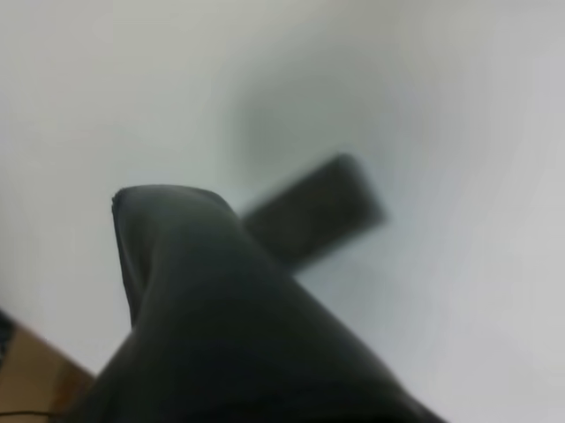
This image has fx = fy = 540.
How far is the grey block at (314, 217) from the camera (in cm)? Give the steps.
Physical span ≈ 5.6 cm
Endpoints: (294, 183), (333, 249)
Span in pixels = sqrt((333 - 294)^2 + (249 - 183)^2) = 77 px
Distance from the camera = focal length * physical span / span in pixels = 540 * 5.6 / 77 = 39.3 cm
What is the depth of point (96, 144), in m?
0.48
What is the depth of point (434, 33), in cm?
34.7
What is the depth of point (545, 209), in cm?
31.4
